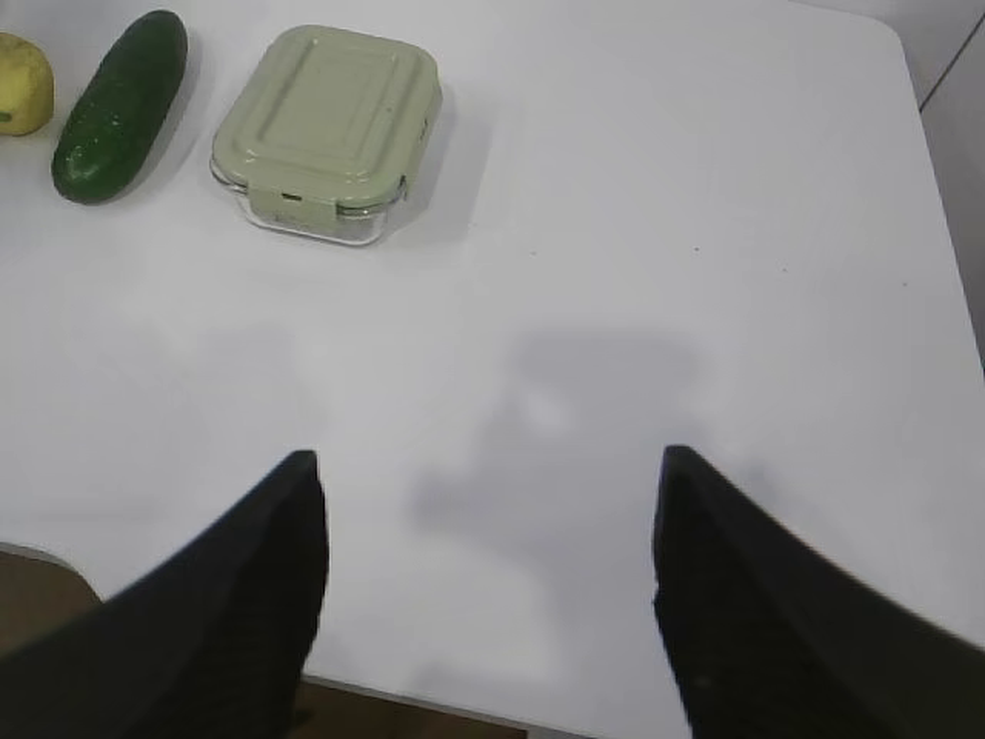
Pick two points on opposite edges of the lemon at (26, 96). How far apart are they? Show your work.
Actual size ~ 5.5 cm
Edges: (26, 42), (26, 133)
Apparent size = 133 - 42 = 91 px
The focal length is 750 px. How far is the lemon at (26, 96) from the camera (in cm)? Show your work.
Depth = focal length * actual size / apparent size = 750 * 5.5 / 91 = 45.3 cm
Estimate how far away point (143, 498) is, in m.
0.354
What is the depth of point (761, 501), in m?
0.389
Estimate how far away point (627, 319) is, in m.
0.444
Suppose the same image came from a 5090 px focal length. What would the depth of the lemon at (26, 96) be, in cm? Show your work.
Depth = focal length * actual size / apparent size = 5090 * 5.5 / 91 = 307.6 cm
